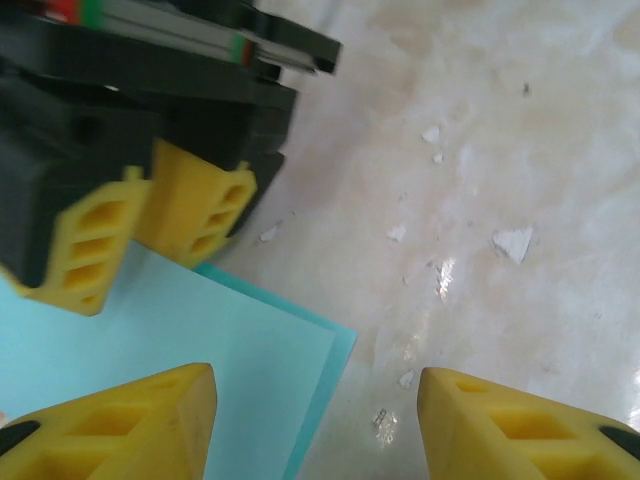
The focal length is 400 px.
### what's the side-to-side gap from the fingers to the white fleck seen at (x=510, y=242)
I need it in millimeters. No need to be exact. Don't use digits.
seventy-two millimetres to the right

### Say whether the paper seen at (x=167, y=317) is less than 27 millimetres from the pincer tips.
no

### How much up-down offset separates the white fleck seen at (x=510, y=242) from the TCP's approach line in the tool frame in millimeters? No need to be exact. Don't use digits.
nine millimetres up

